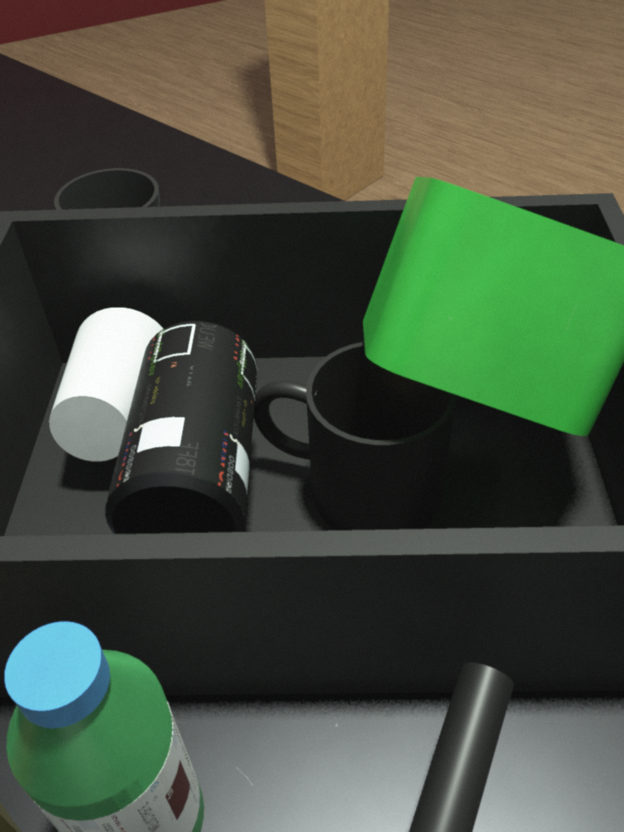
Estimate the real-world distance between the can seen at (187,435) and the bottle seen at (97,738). From the can seen at (187,435) to the bottle seen at (97,738) it is 0.149 m.
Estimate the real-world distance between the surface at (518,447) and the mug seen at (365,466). From the surface at (518,447) to the mug seen at (365,466) it is 0.138 m.
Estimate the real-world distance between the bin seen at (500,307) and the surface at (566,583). From the bin seen at (500,307) to the surface at (566,583) it is 0.121 m.
